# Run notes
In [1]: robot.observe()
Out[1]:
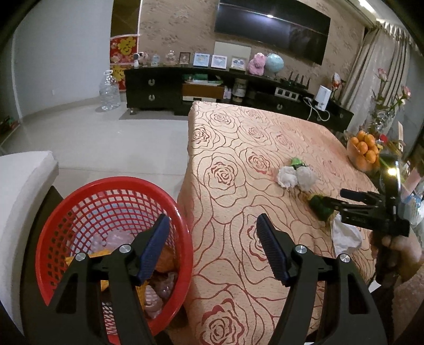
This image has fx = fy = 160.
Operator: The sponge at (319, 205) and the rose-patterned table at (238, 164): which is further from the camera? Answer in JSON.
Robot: {"value": "rose-patterned table"}
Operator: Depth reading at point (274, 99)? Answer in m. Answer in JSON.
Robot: {"value_m": 1.224}
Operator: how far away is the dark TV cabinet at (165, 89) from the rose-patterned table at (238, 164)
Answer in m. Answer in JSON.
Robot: {"value_m": 1.175}
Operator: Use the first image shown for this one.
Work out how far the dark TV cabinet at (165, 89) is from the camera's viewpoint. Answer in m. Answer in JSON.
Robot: {"value_m": 1.188}
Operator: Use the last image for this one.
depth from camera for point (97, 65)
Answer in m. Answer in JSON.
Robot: {"value_m": 1.192}
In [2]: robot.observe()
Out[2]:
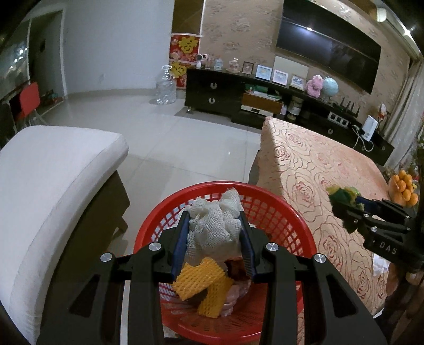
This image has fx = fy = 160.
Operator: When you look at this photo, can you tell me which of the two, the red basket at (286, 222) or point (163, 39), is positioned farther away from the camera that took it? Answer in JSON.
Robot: {"value": "point (163, 39)"}
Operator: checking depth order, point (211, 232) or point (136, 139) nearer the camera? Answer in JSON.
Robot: {"value": "point (211, 232)"}
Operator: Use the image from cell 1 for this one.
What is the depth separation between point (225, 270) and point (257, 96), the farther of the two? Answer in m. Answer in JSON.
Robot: {"value_m": 1.030}
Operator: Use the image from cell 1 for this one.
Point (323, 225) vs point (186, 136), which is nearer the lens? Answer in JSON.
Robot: {"value": "point (323, 225)"}
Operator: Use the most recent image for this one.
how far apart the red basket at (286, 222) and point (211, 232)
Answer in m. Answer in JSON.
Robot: {"value_m": 0.156}
